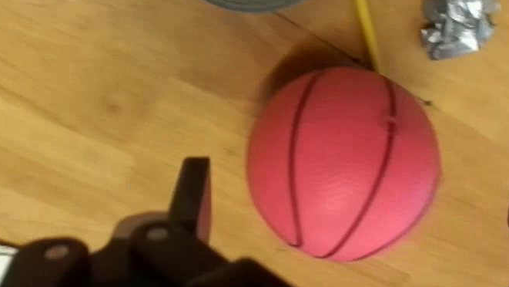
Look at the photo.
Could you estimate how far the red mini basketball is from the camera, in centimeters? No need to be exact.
Looks like 30 centimeters.

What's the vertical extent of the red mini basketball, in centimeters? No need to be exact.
Its top is 11 centimeters up.

